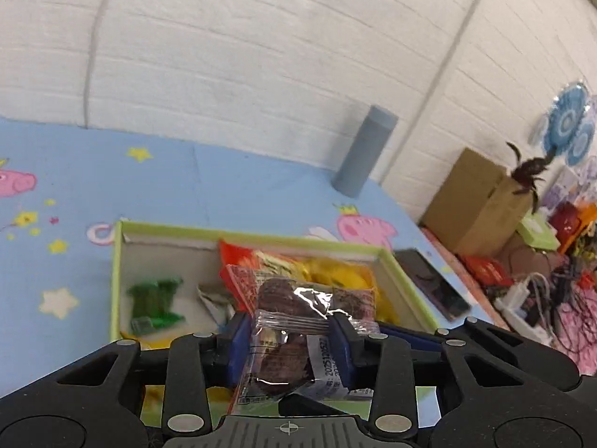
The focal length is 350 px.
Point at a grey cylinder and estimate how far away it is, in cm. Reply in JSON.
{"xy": [379, 123], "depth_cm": 62.1}
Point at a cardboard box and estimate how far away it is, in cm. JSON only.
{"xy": [476, 211], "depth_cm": 82.3}
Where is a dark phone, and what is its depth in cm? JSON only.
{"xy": [416, 267], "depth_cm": 56.6}
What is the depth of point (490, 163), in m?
0.791
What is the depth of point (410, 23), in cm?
58.6
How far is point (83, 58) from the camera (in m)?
0.447
